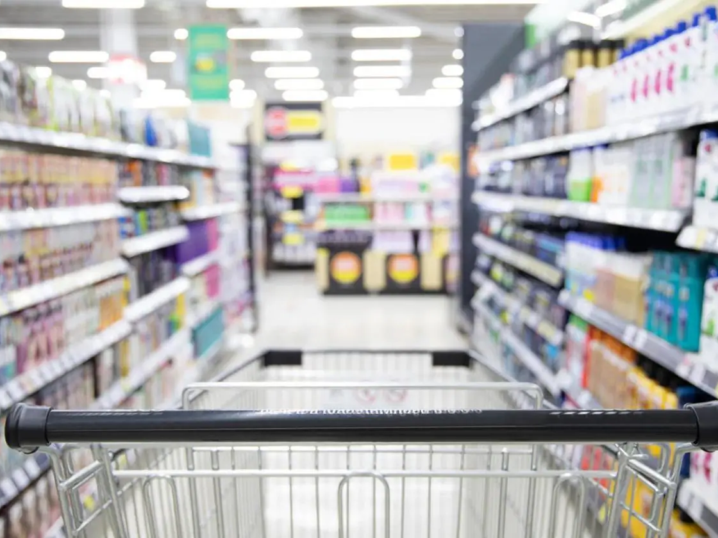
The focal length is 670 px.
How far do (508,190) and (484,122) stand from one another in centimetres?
91

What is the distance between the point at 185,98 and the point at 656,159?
20.7 meters

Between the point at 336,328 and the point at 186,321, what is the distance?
2772mm

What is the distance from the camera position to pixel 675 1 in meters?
3.07

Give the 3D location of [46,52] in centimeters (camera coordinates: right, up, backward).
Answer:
(-727, 505, -1566)

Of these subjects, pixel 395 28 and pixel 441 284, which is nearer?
pixel 441 284

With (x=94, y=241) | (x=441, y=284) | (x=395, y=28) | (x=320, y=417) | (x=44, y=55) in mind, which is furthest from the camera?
(x=44, y=55)

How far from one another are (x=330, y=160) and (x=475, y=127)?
262 inches

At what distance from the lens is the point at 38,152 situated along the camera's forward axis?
3.40 m

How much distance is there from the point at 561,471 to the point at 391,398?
0.82m

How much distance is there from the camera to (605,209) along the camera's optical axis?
2.96 m

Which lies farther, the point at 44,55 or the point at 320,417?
the point at 44,55

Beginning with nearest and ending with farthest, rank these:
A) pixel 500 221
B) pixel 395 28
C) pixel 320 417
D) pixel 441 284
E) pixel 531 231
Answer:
pixel 320 417
pixel 531 231
pixel 500 221
pixel 441 284
pixel 395 28

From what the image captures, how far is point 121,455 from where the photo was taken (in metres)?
1.40

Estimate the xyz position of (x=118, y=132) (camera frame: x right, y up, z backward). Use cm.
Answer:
(-139, 79, -389)

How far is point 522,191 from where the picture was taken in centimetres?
470

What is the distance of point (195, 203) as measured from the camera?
5.56 m

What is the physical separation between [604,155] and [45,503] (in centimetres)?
290

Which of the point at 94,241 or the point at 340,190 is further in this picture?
the point at 340,190

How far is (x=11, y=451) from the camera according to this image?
264cm

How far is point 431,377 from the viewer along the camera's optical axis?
242 centimetres

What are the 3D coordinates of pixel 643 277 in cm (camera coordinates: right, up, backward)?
(112, -3, -265)

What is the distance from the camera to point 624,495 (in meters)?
1.21
